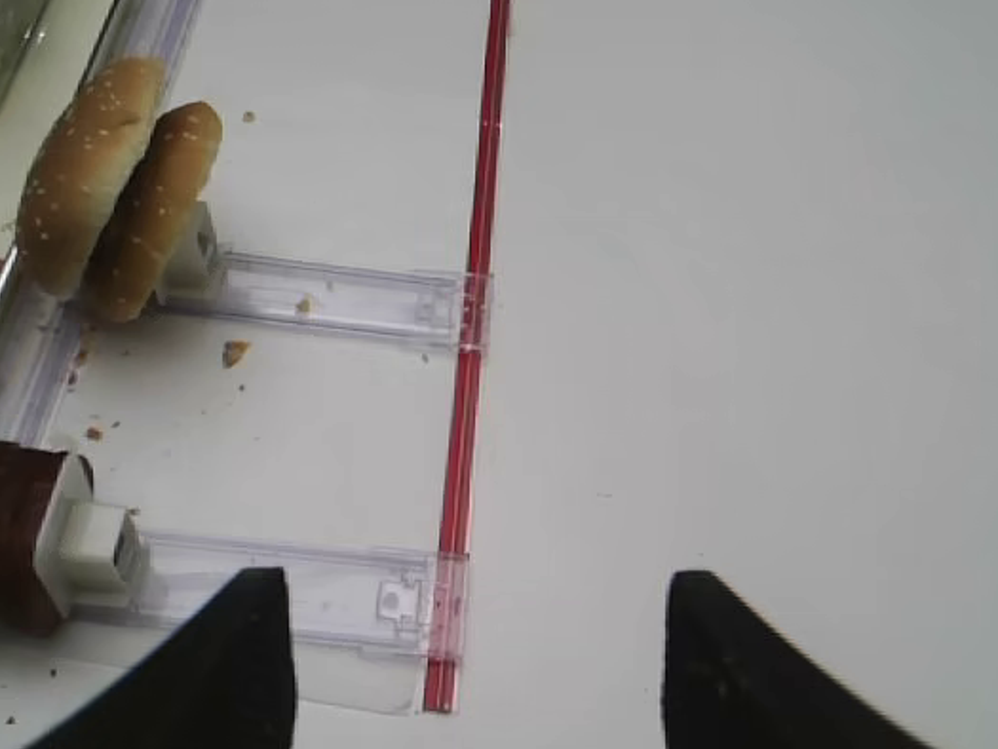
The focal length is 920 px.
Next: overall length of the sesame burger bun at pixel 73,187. 8.5 centimeters.
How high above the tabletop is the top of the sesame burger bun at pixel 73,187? 10.0 centimeters.
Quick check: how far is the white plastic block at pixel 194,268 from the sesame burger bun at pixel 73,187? 7.7 centimeters.
